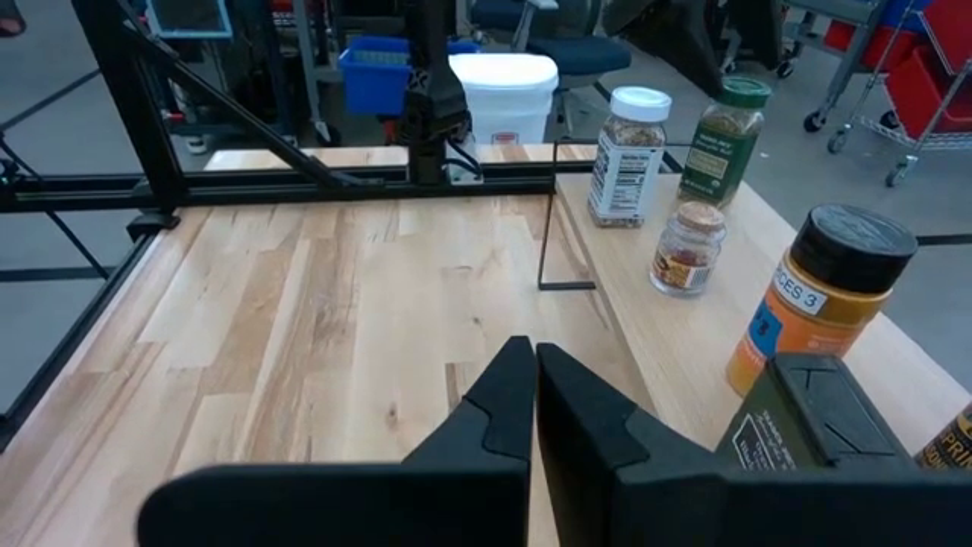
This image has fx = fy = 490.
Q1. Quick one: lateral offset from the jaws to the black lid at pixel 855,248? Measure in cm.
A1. right: 15.0

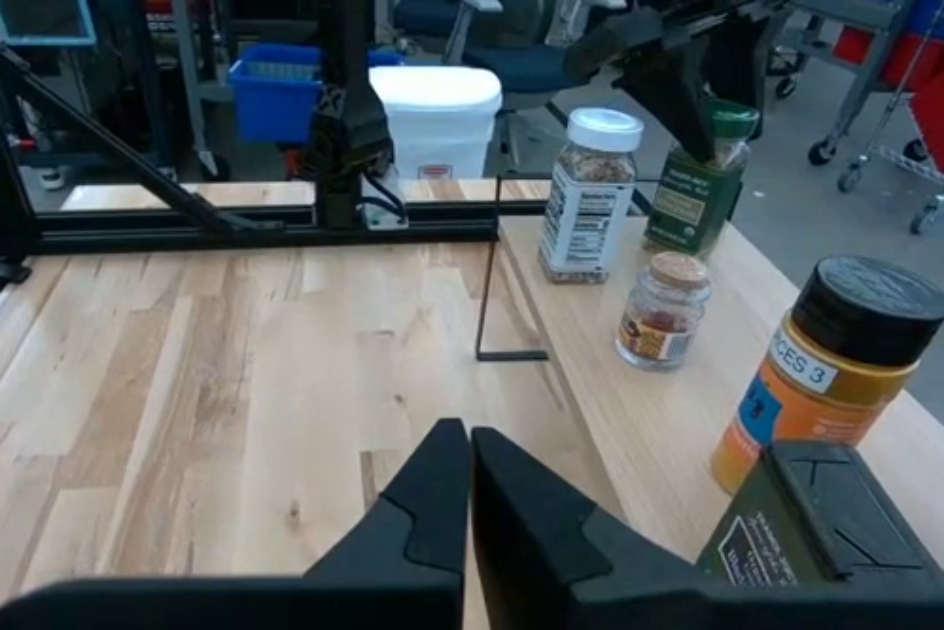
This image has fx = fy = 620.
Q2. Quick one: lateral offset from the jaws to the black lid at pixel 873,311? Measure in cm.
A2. right: 15.1

